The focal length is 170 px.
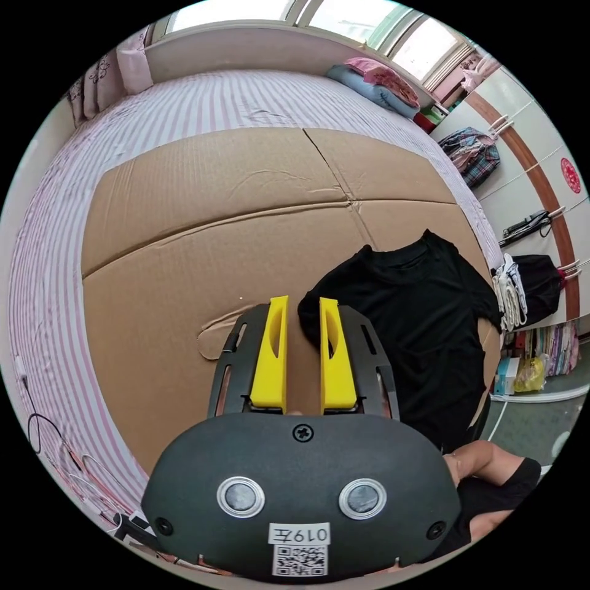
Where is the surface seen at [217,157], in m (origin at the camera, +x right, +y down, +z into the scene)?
(-0.173, -0.307, 0.277)

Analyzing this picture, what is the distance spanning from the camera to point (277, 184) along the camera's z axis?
30.2cm

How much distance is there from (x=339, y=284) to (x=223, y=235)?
21.1 cm

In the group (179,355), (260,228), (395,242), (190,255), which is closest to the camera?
(179,355)

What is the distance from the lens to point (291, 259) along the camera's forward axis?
0.283 meters

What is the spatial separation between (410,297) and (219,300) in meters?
0.372

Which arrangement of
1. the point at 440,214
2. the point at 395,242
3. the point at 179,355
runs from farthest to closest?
the point at 440,214 > the point at 395,242 > the point at 179,355

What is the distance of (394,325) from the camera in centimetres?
30.4

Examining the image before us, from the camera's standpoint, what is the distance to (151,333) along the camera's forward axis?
0.200 metres

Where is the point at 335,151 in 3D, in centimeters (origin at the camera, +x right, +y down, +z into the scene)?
(10.8, -41.2, 37.3)

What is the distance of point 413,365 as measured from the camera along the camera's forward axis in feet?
0.976

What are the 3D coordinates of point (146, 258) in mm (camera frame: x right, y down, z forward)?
(-246, -66, 215)

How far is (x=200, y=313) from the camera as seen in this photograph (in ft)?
0.749

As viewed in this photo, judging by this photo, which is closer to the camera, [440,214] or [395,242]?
[395,242]

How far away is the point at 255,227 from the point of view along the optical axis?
0.905ft

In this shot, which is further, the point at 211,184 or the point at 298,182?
the point at 298,182

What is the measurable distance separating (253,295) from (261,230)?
11.5 cm

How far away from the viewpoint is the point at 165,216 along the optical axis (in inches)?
9.15

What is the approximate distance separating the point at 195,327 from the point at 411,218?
581 mm

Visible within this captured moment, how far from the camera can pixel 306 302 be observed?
0.256 meters

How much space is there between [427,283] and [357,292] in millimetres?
224

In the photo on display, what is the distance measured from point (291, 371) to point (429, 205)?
2.308 feet
